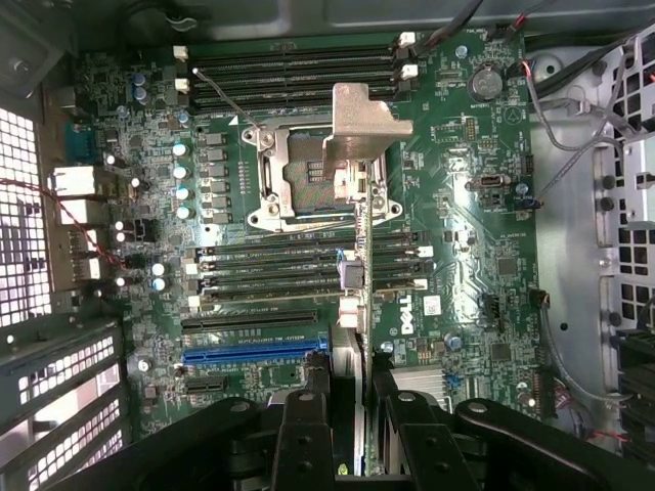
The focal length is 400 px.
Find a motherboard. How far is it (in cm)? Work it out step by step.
Position in the image: (232, 234)
Edges: (106, 244), (535, 221)
Apparent size = sqrt((535 - 106)**2 + (244 - 221)**2) = 430 px
True size ~ 28.8 cm
Distance = focal length * true size / apparent size = 400 * 28.8 / 430 = 26.8 cm
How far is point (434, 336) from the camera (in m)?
0.274
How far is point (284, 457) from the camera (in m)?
0.075
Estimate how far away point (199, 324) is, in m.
0.269
